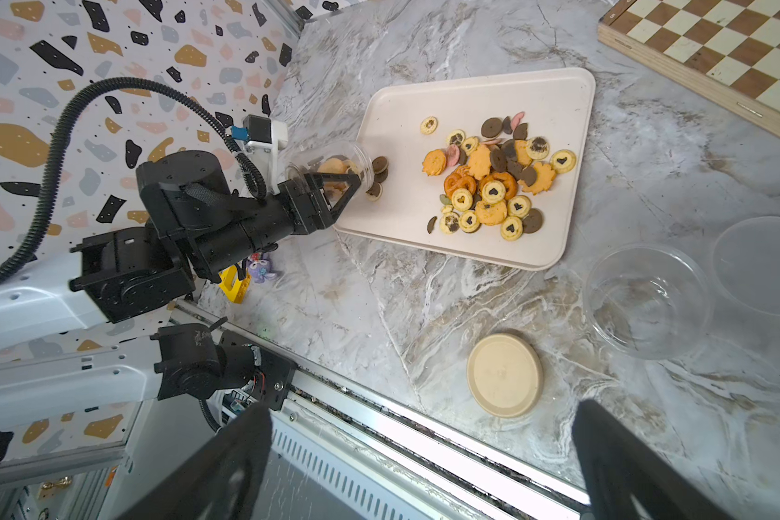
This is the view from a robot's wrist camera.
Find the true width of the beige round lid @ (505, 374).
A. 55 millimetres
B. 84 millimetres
B
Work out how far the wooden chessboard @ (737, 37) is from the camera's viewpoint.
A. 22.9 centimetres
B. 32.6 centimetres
B
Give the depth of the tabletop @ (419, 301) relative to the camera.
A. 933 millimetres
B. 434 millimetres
B
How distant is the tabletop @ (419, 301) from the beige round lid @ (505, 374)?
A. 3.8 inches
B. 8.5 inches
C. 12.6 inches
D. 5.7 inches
D
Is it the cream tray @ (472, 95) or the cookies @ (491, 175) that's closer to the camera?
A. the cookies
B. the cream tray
A
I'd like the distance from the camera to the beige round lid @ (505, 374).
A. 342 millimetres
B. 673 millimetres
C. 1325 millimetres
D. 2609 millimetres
A
